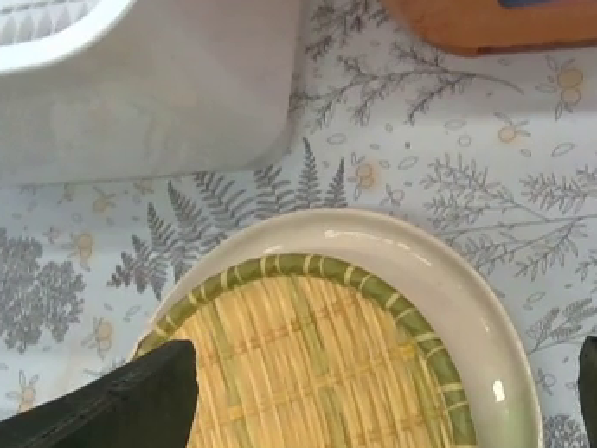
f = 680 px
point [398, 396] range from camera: 26 cm
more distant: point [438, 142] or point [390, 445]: point [438, 142]
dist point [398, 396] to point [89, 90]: 17 cm
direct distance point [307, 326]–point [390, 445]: 6 cm
